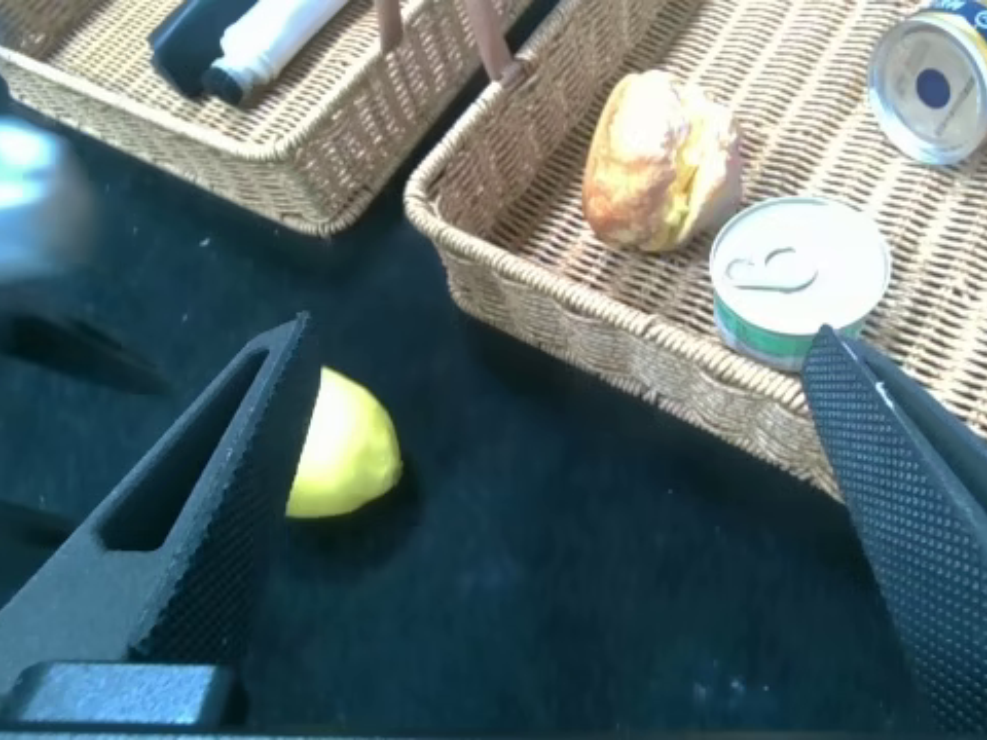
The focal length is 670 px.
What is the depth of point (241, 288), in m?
0.391
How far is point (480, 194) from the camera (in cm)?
33.3
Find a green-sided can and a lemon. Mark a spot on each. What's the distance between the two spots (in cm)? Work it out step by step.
Green-sided can: pixel (800, 253), depth ≈ 26.6 cm
Lemon: pixel (348, 465), depth ≈ 27.2 cm
Offset in the image plane ≈ 20.1 cm
Depth offset = 27.2 - 26.6 = 0.6 cm
Straight-line distance = √(offset in the image plane² + depth offset²) = √(20.1² + 0.6²) = 20.1 cm
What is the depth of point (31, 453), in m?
0.369
